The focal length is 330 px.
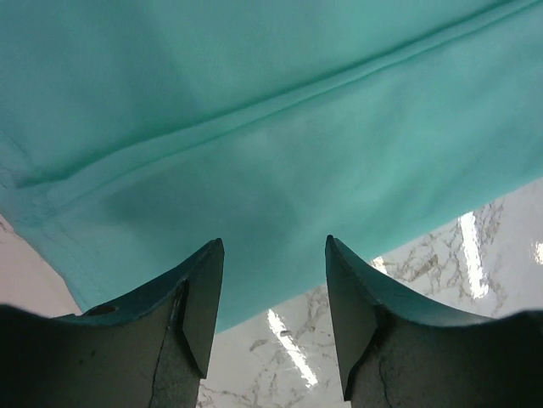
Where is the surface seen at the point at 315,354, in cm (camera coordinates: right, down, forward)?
(2.8, 10.9, 24.2)

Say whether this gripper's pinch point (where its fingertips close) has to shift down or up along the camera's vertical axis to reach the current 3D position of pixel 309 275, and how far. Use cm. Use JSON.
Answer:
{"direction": "down", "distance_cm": 2.6}

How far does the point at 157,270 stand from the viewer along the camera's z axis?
0.186 m

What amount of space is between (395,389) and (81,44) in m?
0.162

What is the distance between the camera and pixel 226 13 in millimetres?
142

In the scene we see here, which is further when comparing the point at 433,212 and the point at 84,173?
the point at 433,212

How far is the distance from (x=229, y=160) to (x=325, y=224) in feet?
0.227

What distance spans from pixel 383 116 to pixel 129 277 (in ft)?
0.538

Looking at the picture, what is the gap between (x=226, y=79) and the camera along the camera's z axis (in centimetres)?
15.3

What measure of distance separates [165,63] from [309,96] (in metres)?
0.068

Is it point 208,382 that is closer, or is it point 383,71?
point 383,71

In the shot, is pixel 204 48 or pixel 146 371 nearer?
pixel 146 371

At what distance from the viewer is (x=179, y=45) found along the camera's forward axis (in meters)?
0.143

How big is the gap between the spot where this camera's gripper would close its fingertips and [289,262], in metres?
0.057

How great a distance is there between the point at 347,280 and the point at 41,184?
0.144m

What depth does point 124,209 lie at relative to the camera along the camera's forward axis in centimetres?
16.7

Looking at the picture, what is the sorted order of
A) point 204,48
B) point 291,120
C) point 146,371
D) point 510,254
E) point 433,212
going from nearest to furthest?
point 146,371, point 204,48, point 291,120, point 433,212, point 510,254

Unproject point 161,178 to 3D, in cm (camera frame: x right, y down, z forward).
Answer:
(-5.7, -1.3, 16.5)

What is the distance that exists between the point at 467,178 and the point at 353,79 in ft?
0.338

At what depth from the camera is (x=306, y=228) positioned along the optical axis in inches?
7.70

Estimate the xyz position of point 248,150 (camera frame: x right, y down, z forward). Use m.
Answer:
(-0.014, -0.028, 0.169)

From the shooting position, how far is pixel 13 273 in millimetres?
167

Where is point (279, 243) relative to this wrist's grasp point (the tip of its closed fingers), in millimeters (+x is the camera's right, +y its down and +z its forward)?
(3, 4, 47)

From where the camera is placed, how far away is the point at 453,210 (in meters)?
0.216

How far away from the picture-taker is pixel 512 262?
0.251m

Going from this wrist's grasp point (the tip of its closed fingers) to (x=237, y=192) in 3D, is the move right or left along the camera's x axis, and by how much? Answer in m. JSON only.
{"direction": "left", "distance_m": 0.019}

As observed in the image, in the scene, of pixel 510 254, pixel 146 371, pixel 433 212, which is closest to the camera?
pixel 146 371
